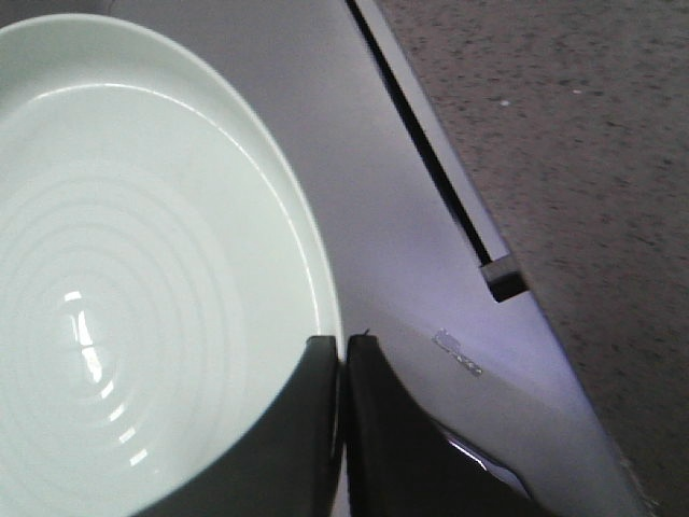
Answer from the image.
Query: Looking at this photo, would you say the spot at pixel (44, 419) is nearer to the camera than the spot at pixel (619, 143)? True or false?
Result: true
Query: What distance is there between the spot at pixel (586, 181) and the spot at pixel (44, 419)? Reply in plain English.
Result: The straight-line distance between the spot at pixel (586, 181) and the spot at pixel (44, 419) is 24.4 cm.
Query: Compute the depth of the spot at pixel (164, 145) in camera coordinates. Reply in plain English.
Result: The spot at pixel (164, 145) has a depth from the camera of 15.3 cm.
Query: Estimate how far from the lens the spot at pixel (111, 172) is. Reply in plain English.
Result: The spot at pixel (111, 172) appears at a camera distance of 15.6 cm.
Query: Can you estimate how far the spot at pixel (619, 143) is from the spot at pixel (111, 172)? Reply in plain English.
Result: Measured in 3D, the distance from the spot at pixel (111, 172) to the spot at pixel (619, 143) is 22.7 cm.
